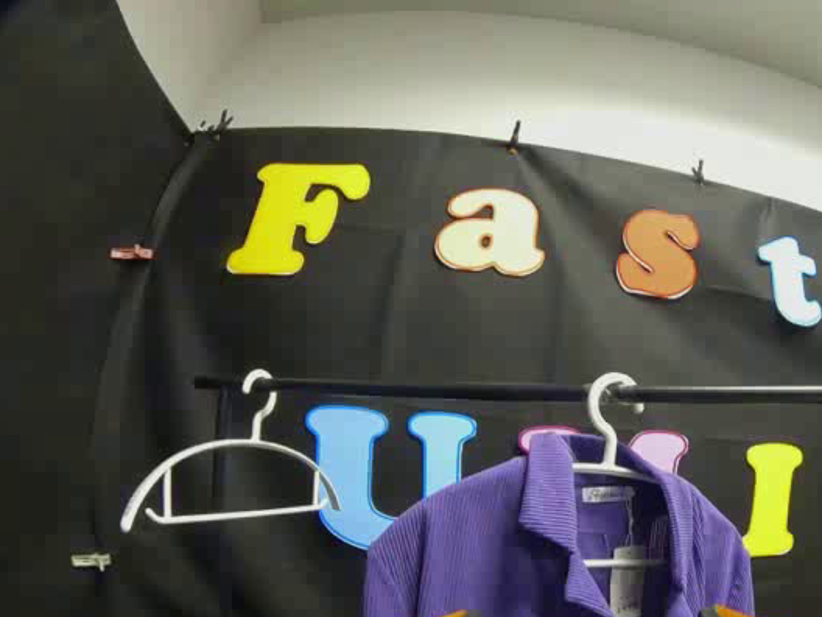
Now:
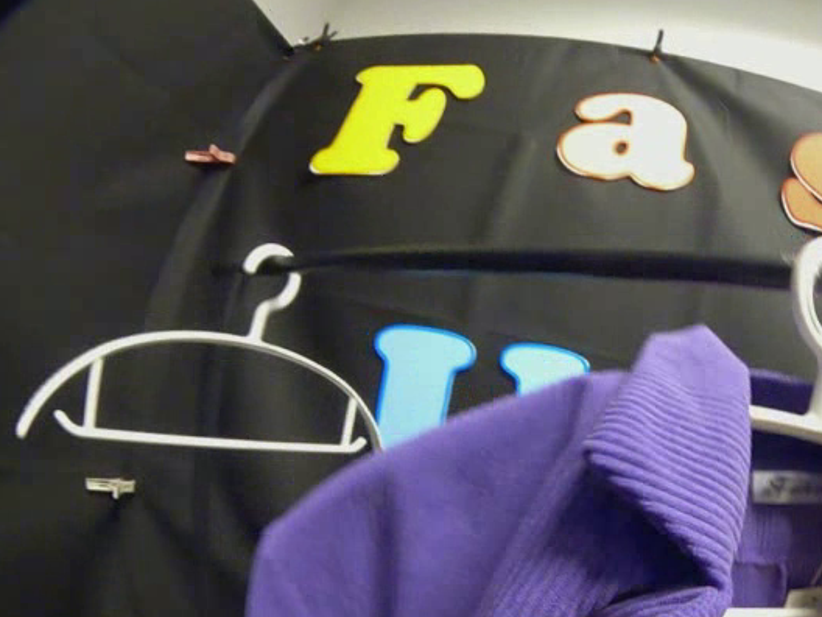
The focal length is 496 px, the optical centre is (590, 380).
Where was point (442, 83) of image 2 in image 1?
[334, 183]
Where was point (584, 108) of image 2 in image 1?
[454, 205]
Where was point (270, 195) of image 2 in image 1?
[191, 291]
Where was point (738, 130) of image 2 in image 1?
[581, 213]
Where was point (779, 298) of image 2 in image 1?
[616, 355]
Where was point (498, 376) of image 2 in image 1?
[408, 439]
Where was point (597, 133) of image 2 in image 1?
[465, 228]
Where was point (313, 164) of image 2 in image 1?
[229, 264]
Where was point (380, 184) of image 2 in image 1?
[290, 282]
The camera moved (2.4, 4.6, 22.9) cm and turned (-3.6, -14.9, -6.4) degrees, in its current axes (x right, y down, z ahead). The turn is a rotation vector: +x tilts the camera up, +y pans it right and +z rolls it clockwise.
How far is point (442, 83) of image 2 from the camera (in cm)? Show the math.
In image 1: (334, 183)
Lens distortion: too large to triangulate
Depth by eye: about 78.3 cm
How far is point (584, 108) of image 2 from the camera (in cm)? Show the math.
In image 1: (454, 205)
Lens distortion: too large to triangulate
Depth by eye: about 78.3 cm
